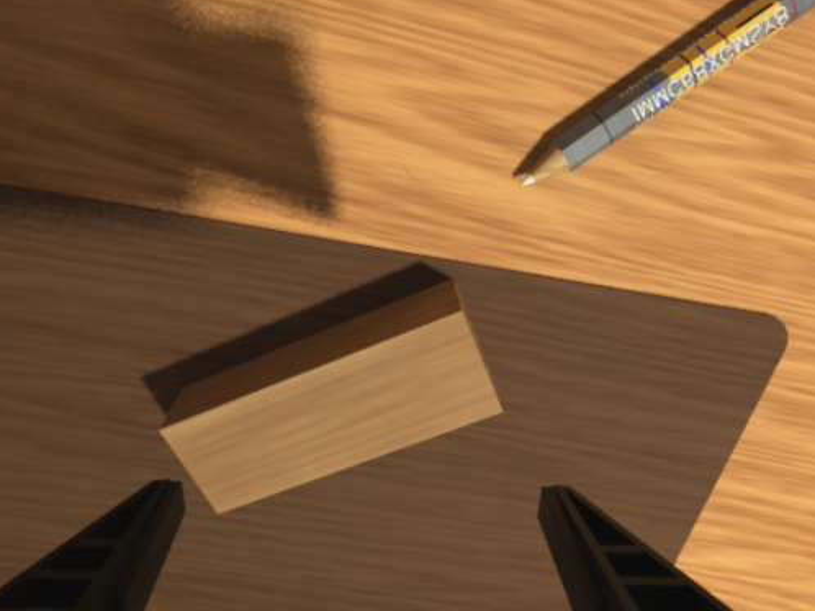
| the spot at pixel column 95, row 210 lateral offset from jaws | Left by 8.3 centimetres |
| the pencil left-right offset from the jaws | Right by 8.5 centimetres |
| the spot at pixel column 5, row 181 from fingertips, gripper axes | Left by 10.9 centimetres, up by 3.8 centimetres and forward by 10.9 centimetres |
